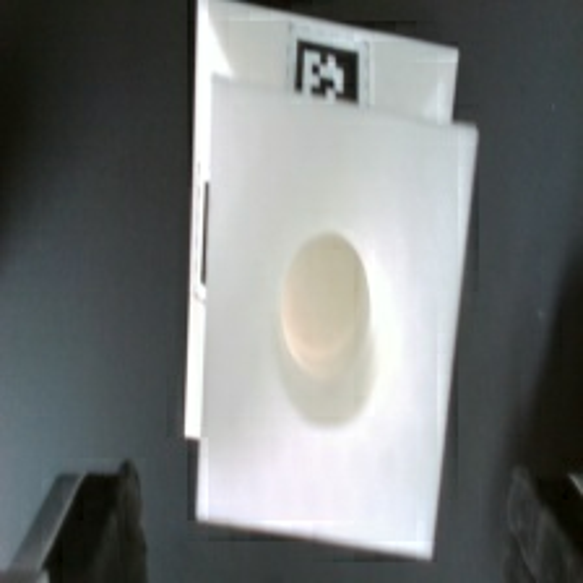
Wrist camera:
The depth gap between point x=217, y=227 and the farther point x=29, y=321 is 6.5 centimetres.
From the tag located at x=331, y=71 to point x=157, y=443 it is 10.4 centimetres.
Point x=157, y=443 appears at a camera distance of 16.2 centimetres.
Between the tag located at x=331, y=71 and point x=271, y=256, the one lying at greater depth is the tag located at x=331, y=71.
